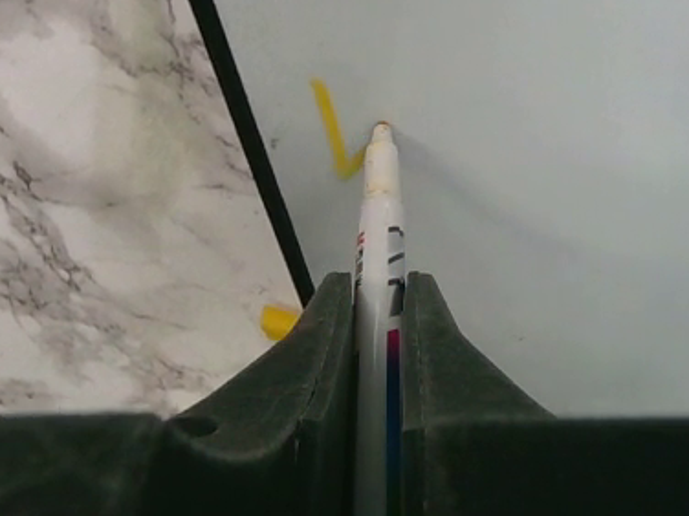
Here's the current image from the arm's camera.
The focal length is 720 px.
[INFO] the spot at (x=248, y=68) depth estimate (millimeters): 179
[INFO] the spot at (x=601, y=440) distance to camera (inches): 1.5
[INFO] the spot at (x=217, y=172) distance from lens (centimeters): 33.1
